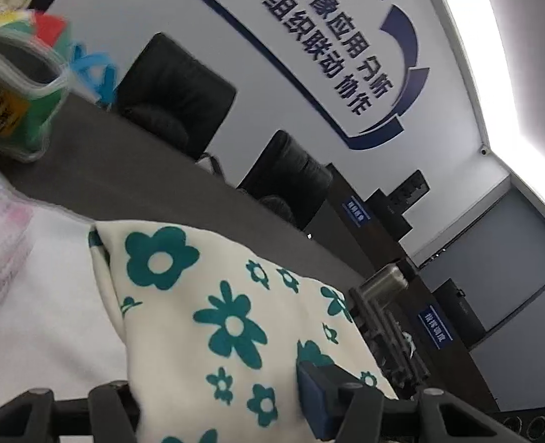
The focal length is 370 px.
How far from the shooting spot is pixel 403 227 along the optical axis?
10.109 feet

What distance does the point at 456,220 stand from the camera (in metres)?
4.127

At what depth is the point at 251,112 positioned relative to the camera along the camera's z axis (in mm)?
2737

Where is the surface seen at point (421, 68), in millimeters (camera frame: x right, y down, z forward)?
(1376, -1440, 3025)

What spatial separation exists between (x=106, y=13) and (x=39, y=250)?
81.78 inches

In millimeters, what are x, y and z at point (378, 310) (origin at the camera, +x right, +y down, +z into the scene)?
(280, 223, 922)

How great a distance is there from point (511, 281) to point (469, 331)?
6.403 feet

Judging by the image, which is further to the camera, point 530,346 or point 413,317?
point 530,346

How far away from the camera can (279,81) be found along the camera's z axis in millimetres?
2648

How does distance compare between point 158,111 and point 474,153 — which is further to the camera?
point 474,153

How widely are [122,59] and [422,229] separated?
375.0 centimetres

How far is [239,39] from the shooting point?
230.3 centimetres

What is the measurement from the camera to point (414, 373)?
82.0cm

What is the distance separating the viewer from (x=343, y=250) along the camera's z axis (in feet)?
9.383

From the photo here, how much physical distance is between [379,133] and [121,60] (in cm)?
235.8

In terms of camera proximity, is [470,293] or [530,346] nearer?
[530,346]

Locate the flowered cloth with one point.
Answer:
(232, 334)

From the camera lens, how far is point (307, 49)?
254.6 cm
